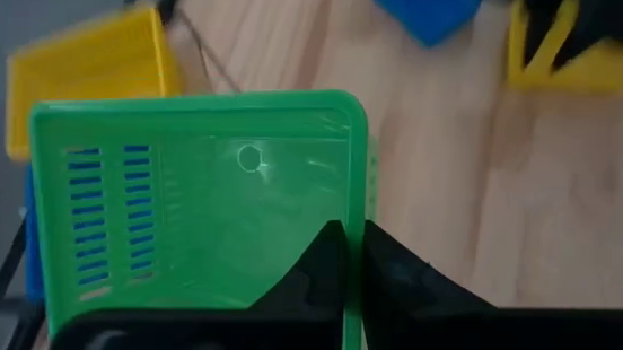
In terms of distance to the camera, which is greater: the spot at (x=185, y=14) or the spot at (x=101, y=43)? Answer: The spot at (x=185, y=14)
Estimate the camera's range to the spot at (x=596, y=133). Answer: Approx. 442 millimetres
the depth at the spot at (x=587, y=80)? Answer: Approx. 435 millimetres
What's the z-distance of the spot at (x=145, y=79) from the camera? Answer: Approx. 396 millimetres
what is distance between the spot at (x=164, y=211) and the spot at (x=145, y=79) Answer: Approx. 268 millimetres
